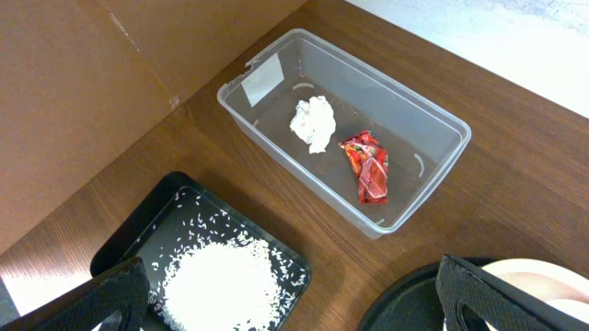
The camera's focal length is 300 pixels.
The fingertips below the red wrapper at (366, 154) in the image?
Yes.
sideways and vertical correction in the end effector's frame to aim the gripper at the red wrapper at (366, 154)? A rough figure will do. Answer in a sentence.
Aligning the claw with the red wrapper at (366, 154) in the gripper's own frame takes 0.11 metres to the right and 0.11 metres down.
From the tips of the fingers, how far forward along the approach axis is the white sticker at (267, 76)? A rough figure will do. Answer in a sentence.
The forward distance from the fingertips along the tool axis to the white sticker at (267, 76) is 0.44 metres.
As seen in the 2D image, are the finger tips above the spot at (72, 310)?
Yes.
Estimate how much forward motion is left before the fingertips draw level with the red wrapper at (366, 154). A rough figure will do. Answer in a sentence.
To be level with the red wrapper at (366, 154), the gripper must still advance 0.34 metres.
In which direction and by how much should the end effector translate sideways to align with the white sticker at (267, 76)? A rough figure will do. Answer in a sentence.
For the fingers to line up with the white sticker at (267, 76), the hand should shift 0.05 metres to the left.
